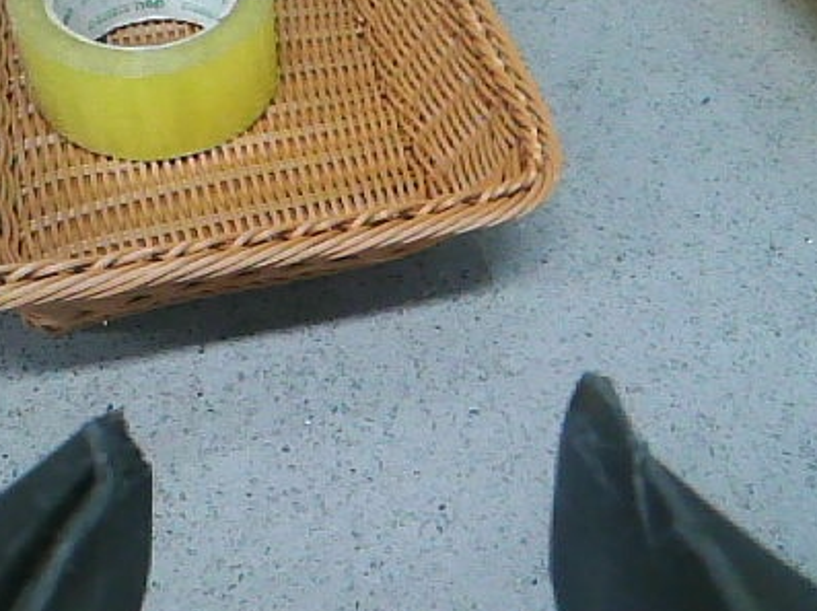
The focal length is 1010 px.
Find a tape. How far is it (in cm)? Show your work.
Pixel: (175, 97)
Opposite edges: (18, 47), (274, 24)
Apparent size = √((274 − 18)² + (47 − 24)²) = 257 px
Physical size ≈ 10.4 cm
Distance = focal length × physical size / apparent size = 1010 × 10.4 / 257 = 40.9 cm
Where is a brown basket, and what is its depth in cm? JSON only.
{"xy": [404, 136], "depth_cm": 45.5}
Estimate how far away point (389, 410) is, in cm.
38.3
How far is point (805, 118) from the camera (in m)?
0.493
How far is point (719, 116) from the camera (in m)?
0.492
